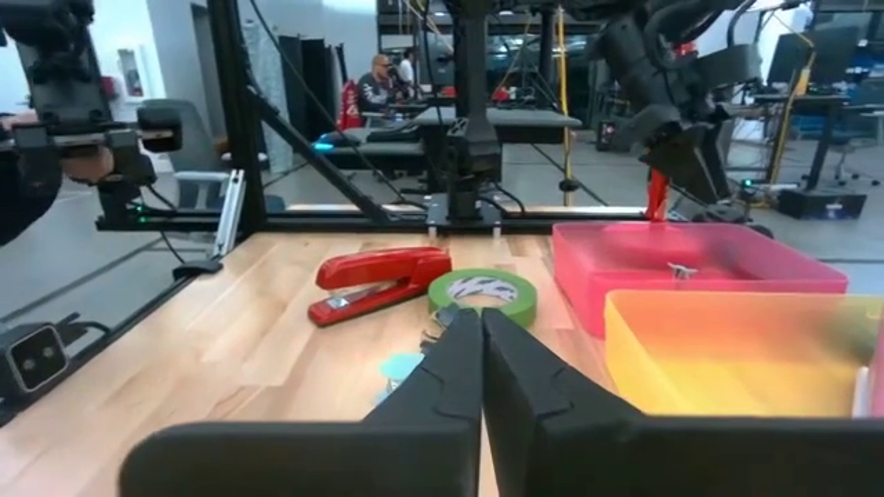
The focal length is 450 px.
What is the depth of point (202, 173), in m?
2.123
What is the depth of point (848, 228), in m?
3.432
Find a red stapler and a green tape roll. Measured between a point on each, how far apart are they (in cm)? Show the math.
Red stapler: pixel (404, 269), depth ≈ 51.8 cm
Green tape roll: pixel (462, 283), depth ≈ 52.9 cm
Gap across the image ≈ 7.0 cm
Depth gap = 52.9 - 51.8 = 1.1 cm
Straight-line distance = √(gap across the image² + depth gap²) = √(7.0² + 1.1²) = 7.1 cm
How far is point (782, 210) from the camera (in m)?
3.821
